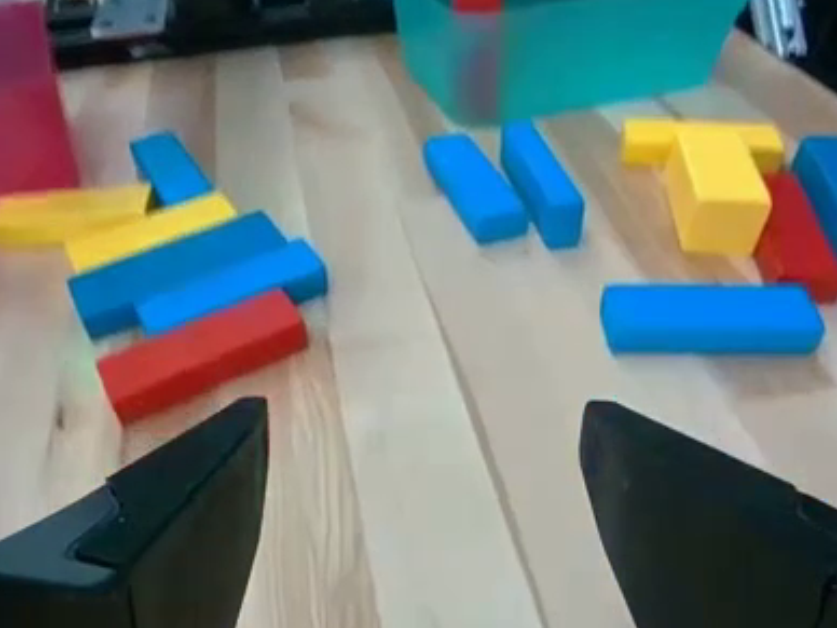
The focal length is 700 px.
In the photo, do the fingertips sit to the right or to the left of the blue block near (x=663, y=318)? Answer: left
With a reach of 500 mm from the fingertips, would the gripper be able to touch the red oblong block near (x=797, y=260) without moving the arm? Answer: yes
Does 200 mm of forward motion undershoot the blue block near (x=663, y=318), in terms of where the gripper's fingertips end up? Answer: no
